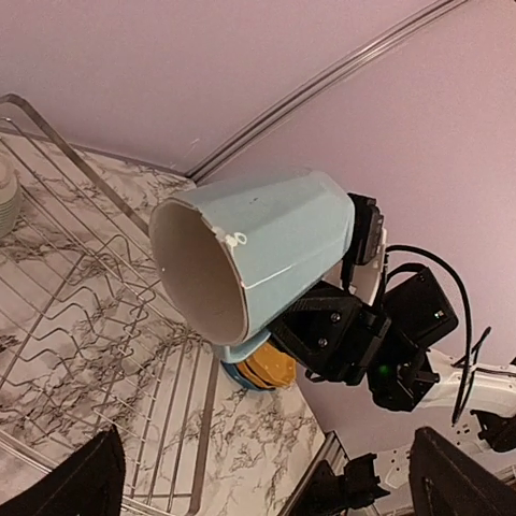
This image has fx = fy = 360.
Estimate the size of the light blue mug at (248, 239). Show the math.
True span ≈ 11.6 cm
Edges: (175, 305), (323, 173)
Span in pixels = √((323 − 175)² + (305 − 173)²) = 198 px
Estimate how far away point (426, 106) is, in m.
0.69
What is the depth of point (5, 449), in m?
0.25
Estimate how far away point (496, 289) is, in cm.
65.4
